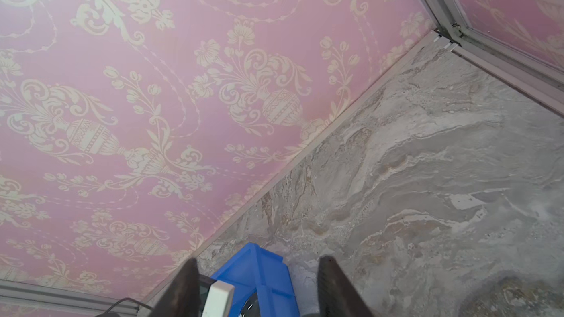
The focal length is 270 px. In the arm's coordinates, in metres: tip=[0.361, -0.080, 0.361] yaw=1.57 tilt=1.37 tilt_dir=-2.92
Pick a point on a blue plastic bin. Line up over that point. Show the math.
Blue plastic bin: pixel (256, 270)
Spot straight below the gripper: below the picture
Error right in the picture ≈ -0.269 m
Error up in the picture ≈ 0.128 m
Picture right, in the arm's axes = (cos(yaw), sin(yaw)) = (cos(1.57), sin(1.57)) = (0.001, 1.000)
Picture up, in the arm's axes = (-sin(yaw), cos(yaw)) = (-1.000, 0.001)
Move = error right · picture right + error up · picture up = -0.269 · (0.001, 1.000) + 0.128 · (-1.000, 0.001) = (-0.128, -0.269) m
Target = tip + move = (0.361, -0.080) + (-0.128, -0.269) = (0.233, -0.349) m
Length of the move = √((-0.128)² + (-0.269)²) = 0.298 m
Lined up to begin with (within 0.02 m)? 0.298 ≥ 0.02, so no
